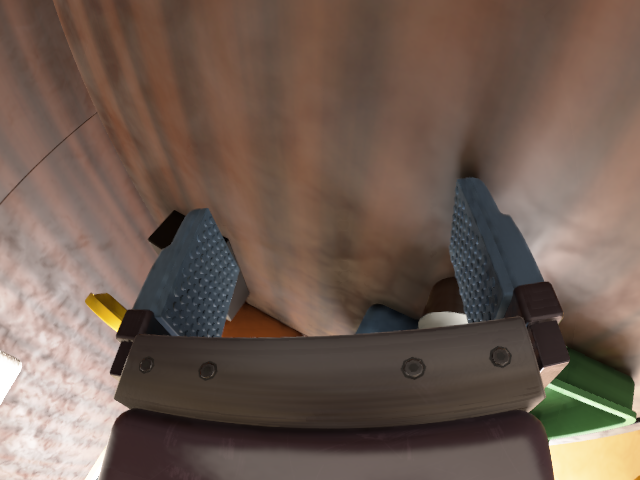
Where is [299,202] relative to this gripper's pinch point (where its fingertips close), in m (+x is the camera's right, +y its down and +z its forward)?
(-0.017, -0.016, 0.051)

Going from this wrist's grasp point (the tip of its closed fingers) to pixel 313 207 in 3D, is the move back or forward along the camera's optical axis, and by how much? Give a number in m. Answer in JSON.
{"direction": "forward", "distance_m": 0.048}

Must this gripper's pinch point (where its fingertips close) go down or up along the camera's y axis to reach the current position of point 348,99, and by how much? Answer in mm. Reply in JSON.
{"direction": "up", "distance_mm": 48}

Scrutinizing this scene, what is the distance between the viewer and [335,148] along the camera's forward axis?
0.452ft

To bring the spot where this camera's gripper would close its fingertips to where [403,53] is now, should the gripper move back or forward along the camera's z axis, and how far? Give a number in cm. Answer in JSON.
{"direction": "back", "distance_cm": 4.1}

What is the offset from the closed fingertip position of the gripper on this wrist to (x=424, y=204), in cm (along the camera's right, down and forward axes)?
(3.9, -1.1, 0.5)

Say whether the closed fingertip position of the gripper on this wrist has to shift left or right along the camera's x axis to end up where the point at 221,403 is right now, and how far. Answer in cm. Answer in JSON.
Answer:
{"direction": "left", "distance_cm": 2.6}

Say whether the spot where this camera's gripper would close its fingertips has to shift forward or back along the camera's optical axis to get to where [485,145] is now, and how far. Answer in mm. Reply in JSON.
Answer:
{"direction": "back", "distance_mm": 31}

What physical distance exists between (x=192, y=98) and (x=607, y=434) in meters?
0.440

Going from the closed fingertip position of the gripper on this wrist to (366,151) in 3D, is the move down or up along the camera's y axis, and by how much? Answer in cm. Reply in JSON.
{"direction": "up", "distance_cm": 3.2}

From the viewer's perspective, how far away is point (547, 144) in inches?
3.38

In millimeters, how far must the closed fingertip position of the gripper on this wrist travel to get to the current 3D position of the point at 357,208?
34

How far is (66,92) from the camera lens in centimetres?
34.4

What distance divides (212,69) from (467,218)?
0.126m

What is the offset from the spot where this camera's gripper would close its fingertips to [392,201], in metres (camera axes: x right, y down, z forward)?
(0.027, -0.013, 0.014)

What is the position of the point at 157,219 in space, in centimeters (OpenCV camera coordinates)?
(-18.5, -2.3, 34.6)

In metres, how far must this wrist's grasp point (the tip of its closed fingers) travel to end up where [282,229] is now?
0.089

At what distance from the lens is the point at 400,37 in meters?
0.087

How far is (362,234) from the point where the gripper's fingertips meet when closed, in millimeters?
47

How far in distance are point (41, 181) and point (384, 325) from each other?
0.503 m
